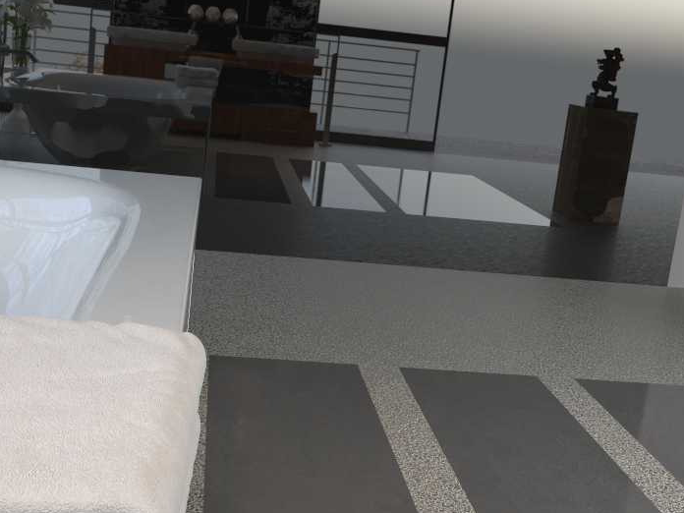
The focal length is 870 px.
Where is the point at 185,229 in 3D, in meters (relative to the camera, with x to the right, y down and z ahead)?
(-0.32, -0.06, 1.78)

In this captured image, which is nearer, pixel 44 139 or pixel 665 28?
pixel 44 139

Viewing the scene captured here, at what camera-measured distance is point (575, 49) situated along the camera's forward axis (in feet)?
12.0

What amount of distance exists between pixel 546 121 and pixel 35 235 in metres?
2.34

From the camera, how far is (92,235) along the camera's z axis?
6.56 feet

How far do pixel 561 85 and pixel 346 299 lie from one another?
1362 millimetres

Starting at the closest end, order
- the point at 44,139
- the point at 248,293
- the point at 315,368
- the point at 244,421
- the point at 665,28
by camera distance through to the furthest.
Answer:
the point at 244,421
the point at 315,368
the point at 248,293
the point at 44,139
the point at 665,28

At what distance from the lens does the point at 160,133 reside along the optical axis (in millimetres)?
3517

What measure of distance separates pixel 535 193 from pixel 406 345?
1315 mm

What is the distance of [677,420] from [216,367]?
1.28 meters

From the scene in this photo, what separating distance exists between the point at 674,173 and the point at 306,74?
1685 millimetres

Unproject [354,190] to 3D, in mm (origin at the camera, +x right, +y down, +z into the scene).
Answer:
(52, -282, 3686)

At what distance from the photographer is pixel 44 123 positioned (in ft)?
11.3

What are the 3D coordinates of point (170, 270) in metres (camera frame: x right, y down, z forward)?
(-0.29, 0.02, 1.47)

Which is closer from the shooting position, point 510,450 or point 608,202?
point 510,450

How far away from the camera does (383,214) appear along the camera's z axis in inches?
147

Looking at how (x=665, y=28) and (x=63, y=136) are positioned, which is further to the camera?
(x=665, y=28)

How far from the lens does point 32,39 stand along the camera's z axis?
3.36 m

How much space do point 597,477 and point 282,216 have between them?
1938 mm

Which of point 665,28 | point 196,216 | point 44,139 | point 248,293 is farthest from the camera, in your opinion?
point 665,28

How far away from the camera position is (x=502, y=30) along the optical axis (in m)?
3.60

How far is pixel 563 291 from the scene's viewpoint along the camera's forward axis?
369 centimetres

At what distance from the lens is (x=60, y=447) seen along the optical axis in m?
0.58
